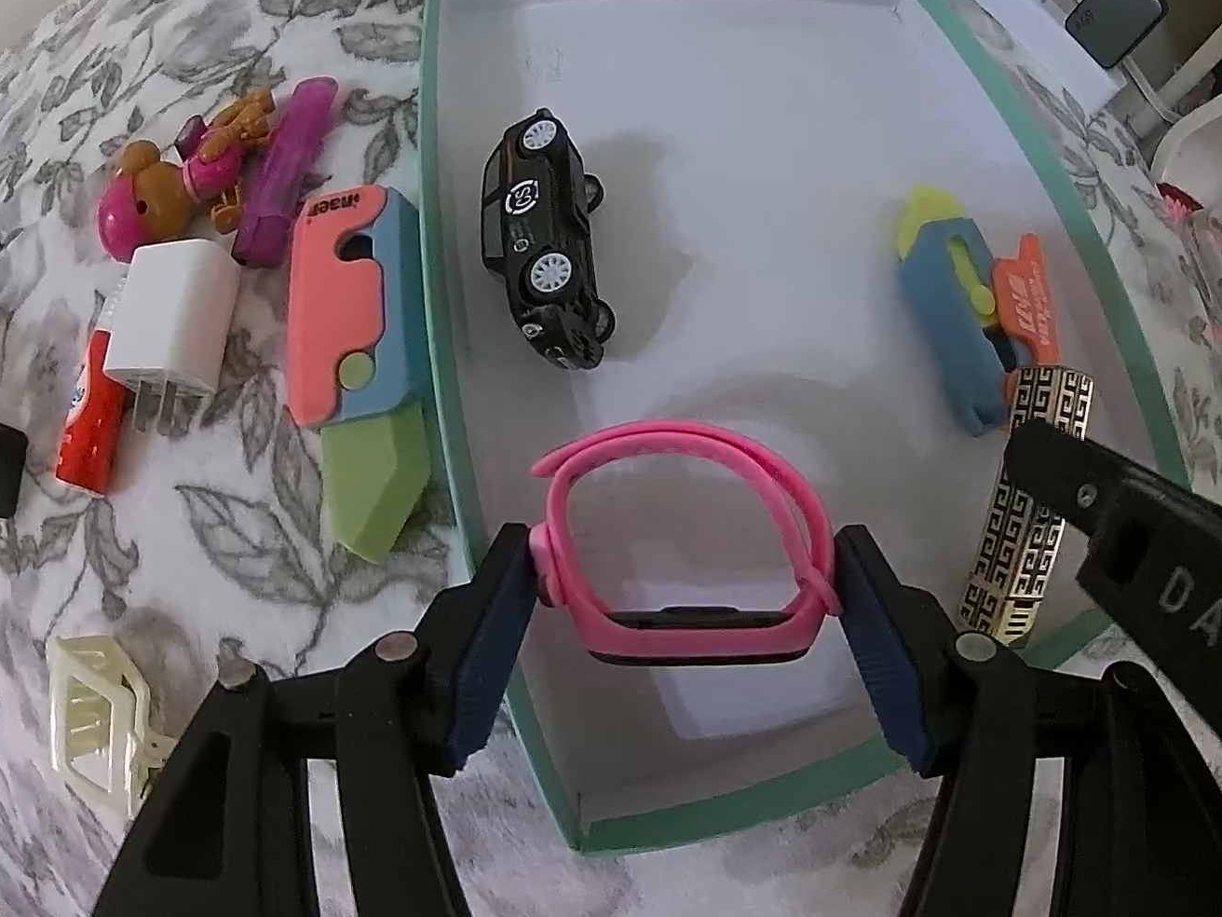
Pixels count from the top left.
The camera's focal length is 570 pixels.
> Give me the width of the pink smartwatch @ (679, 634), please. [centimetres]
6 centimetres
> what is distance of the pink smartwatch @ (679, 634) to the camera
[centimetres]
10 centimetres
